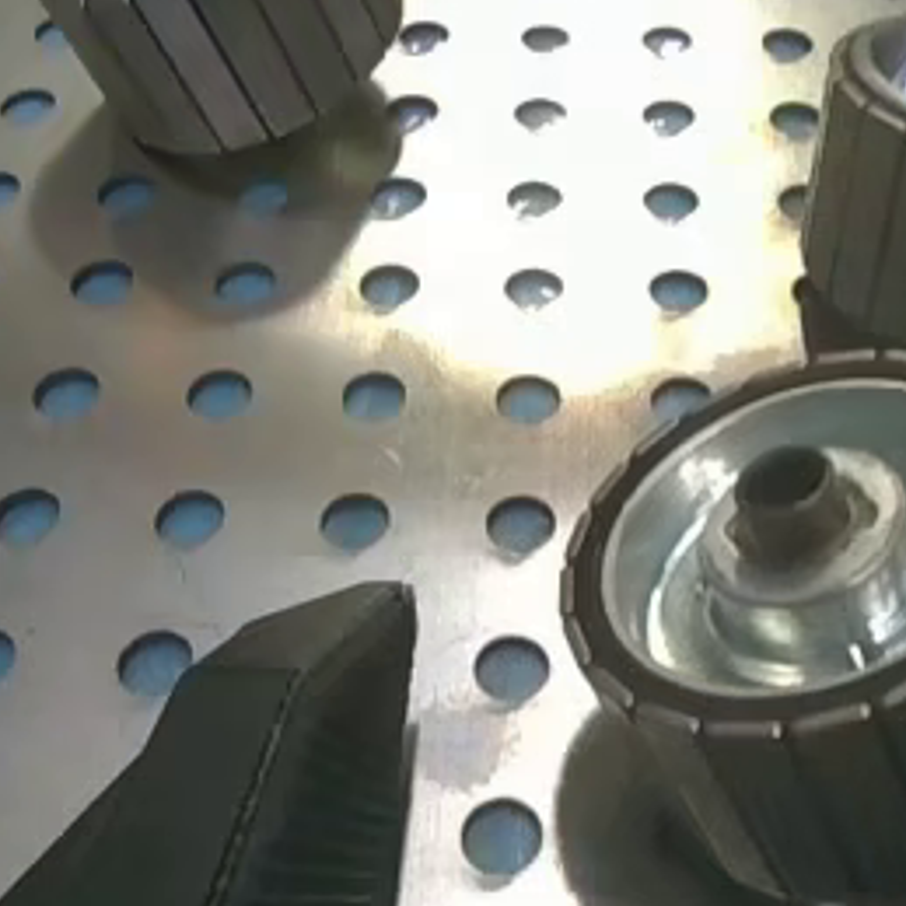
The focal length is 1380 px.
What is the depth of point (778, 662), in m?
0.090
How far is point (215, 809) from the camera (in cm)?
7.6
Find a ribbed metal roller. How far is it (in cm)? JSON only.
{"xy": [827, 589], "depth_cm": 9.1}
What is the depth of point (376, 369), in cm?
13.5
